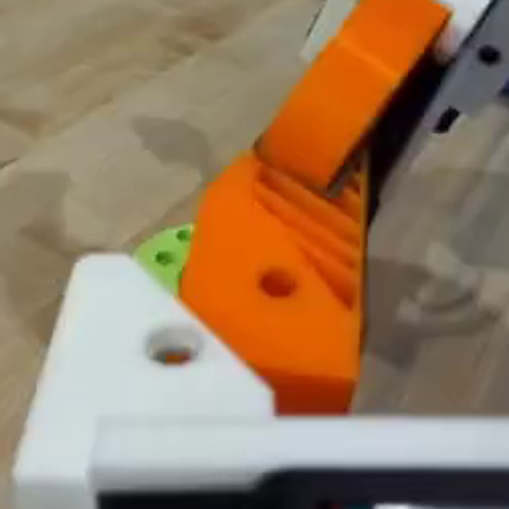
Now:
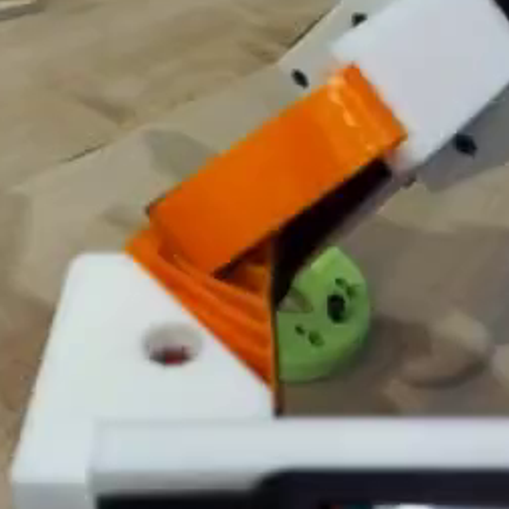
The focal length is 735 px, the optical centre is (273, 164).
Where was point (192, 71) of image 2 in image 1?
[108, 71]
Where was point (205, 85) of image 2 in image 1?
[121, 85]
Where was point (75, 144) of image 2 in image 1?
out of view
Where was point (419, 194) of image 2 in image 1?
hidden
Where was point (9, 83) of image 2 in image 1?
out of view
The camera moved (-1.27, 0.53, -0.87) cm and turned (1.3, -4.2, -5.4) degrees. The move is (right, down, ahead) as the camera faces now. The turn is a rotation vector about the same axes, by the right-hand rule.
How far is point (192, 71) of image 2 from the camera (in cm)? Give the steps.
Same point in image 1: (108, 71)
Lens distortion: small
Corrected for the turn = (108, 71) rotated by (-1.3, 4.2, 5.4) degrees = (173, 77)
Disparity in x = 173 - 192 = -19 px
Pixels from centre = 173 - 273 = -100 px
Depth = (focal length * move right - pixels from centre * move ahead) / disparity = (735 * (-1.27) - (-100) * (-0.87)) / (-19) = (-933.45 - 87) / (-19) = -1020.45 / (-19) = 53.7 cm
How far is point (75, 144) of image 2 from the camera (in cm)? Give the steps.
Same point in image 1: out of view, so can't triangulate
Estimated depth ≈ 43.6 cm
